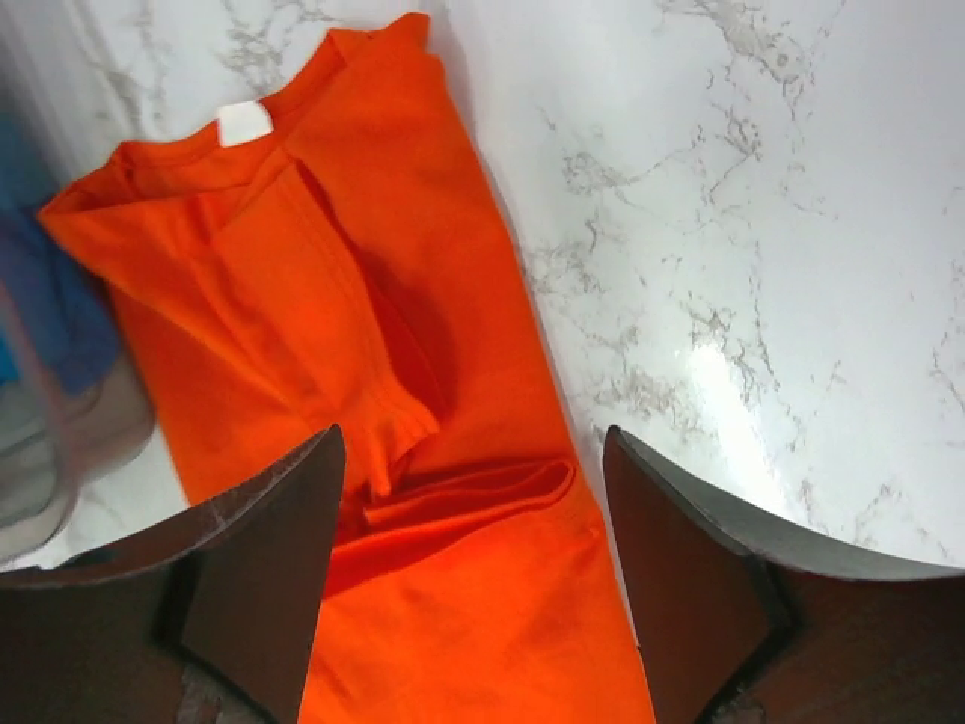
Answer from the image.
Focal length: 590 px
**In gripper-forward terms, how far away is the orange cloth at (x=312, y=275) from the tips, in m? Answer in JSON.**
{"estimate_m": 0.135}

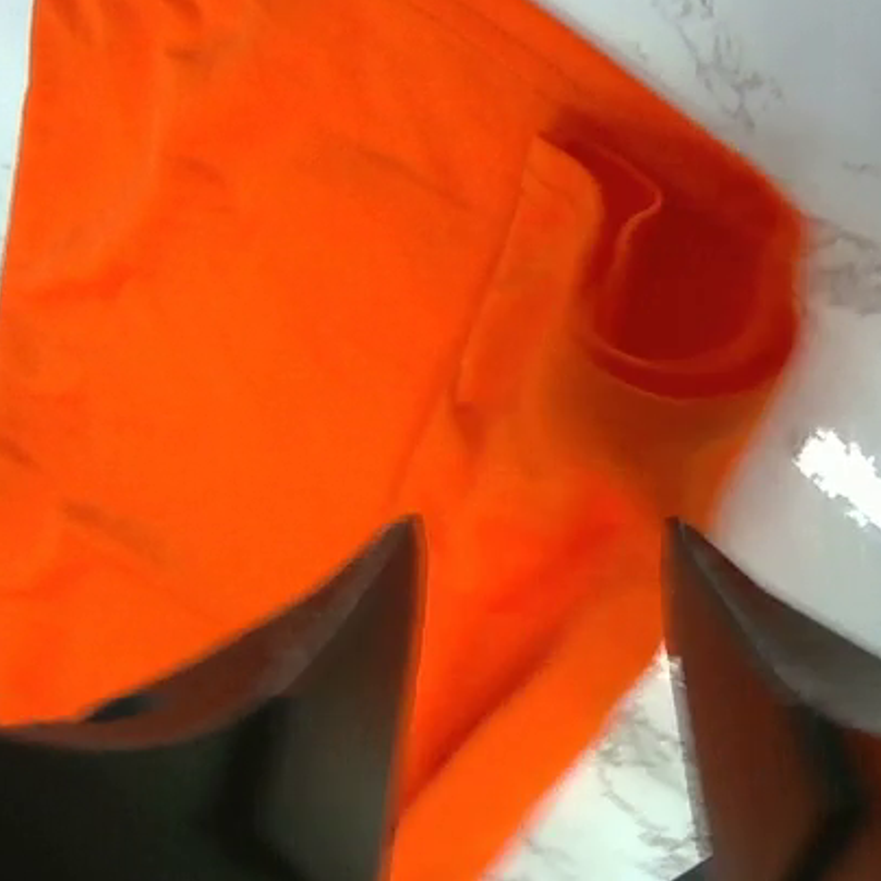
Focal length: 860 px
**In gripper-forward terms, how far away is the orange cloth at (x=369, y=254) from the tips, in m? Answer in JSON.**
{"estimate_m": 0.124}

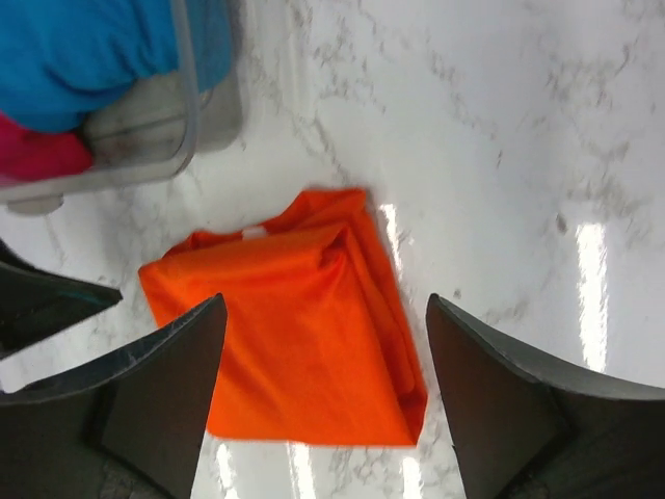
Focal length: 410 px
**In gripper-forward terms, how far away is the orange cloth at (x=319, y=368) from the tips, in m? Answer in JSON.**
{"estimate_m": 0.052}

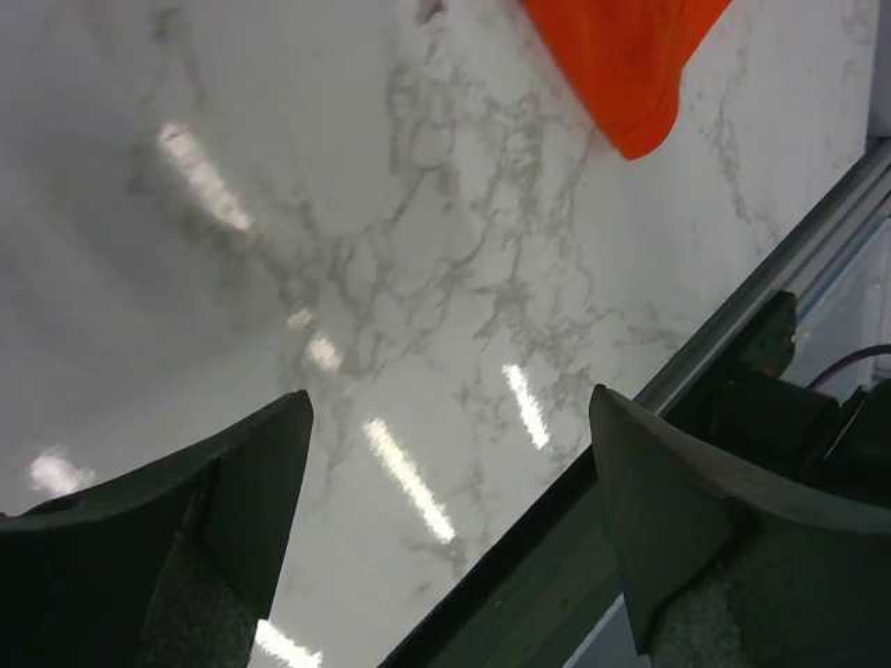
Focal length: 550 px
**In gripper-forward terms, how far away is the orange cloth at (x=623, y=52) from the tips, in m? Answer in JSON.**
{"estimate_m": 0.139}

